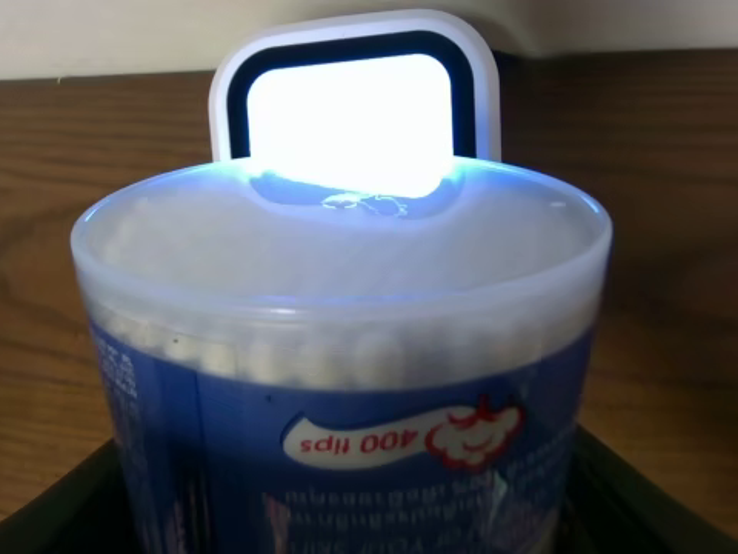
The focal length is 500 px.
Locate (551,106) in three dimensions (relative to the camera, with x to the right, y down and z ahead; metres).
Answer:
(0.082, -0.077, 0.228)

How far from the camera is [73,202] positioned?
246mm

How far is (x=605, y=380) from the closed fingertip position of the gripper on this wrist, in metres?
0.15

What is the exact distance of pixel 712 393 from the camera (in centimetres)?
20.1

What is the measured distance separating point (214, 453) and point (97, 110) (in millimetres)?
263

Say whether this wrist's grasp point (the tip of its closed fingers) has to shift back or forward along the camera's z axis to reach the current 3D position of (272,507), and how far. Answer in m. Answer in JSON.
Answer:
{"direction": "back", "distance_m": 0.043}

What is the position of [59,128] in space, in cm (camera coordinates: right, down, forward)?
(-16.6, -7.9, 25.5)

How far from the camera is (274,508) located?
0.170 feet

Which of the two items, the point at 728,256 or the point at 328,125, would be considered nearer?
the point at 328,125

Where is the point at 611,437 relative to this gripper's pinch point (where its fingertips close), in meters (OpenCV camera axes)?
(0.101, 0.029, 0.107)

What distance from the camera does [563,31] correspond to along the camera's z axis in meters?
0.23

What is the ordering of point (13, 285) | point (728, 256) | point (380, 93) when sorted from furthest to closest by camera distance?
1. point (13, 285)
2. point (728, 256)
3. point (380, 93)

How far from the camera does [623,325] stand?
0.684 ft

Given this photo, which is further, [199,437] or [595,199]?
[595,199]

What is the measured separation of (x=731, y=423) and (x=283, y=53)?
0.694 feet

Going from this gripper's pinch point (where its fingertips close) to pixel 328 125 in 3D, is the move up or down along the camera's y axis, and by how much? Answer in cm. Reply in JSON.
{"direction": "up", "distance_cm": 8.0}

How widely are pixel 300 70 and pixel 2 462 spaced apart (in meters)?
0.23

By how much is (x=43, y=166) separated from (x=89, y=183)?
3.1 centimetres

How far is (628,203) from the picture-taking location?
0.713ft

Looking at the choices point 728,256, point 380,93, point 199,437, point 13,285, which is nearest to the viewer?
point 199,437

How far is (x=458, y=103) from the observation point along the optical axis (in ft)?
0.47

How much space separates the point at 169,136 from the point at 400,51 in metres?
0.15

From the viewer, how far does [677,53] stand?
0.23m

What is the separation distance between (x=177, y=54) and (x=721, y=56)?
24.7cm

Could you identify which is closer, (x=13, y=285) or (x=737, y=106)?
(x=737, y=106)

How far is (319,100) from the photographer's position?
0.15 metres

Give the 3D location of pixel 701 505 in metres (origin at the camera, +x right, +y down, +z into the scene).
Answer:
(0.125, 0.086, 0.194)
